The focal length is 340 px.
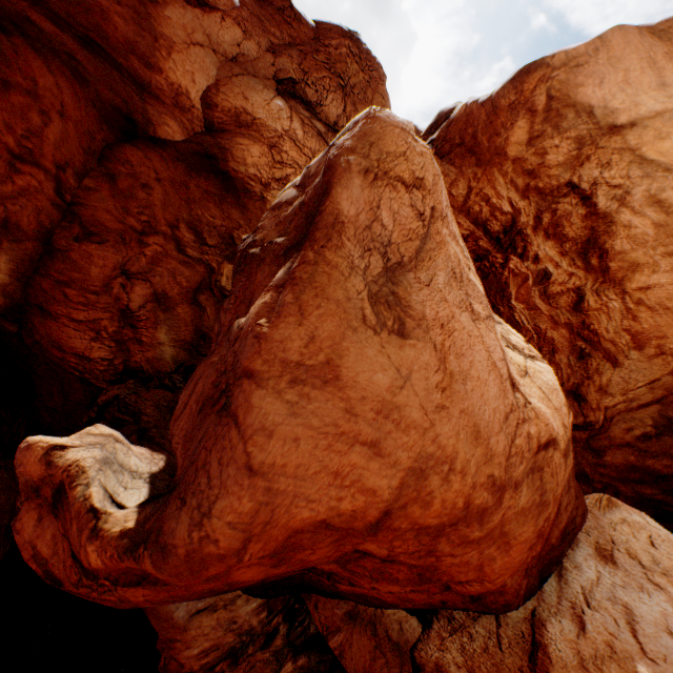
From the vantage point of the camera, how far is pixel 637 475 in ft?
46.0

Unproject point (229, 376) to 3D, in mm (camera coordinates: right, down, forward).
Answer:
(-1442, 547, 4547)

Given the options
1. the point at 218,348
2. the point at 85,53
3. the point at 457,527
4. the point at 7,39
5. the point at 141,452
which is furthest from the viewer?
the point at 85,53

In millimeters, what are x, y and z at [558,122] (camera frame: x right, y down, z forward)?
(9434, -9077, 14273)

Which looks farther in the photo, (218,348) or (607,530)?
(607,530)

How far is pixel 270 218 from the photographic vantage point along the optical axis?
6.91m

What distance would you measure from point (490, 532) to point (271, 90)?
19303mm

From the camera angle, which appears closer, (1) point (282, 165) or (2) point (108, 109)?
(2) point (108, 109)

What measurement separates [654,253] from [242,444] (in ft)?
54.1

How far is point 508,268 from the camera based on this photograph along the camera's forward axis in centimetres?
1727

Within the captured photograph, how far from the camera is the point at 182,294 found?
1312 centimetres

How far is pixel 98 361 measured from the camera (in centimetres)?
1234

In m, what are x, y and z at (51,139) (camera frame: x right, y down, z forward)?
(-9.56, -6.61, 11.27)

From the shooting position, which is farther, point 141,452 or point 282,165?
point 282,165

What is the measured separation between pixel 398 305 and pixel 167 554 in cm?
415

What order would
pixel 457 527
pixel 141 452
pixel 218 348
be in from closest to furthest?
pixel 457 527, pixel 218 348, pixel 141 452

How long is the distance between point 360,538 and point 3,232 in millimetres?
14943

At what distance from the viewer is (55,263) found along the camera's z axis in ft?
40.3

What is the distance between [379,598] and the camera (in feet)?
22.5

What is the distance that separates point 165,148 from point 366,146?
11.1 m

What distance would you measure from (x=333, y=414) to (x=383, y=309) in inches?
67.2

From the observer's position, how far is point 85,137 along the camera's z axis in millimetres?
11836

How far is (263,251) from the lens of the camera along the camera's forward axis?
593 cm
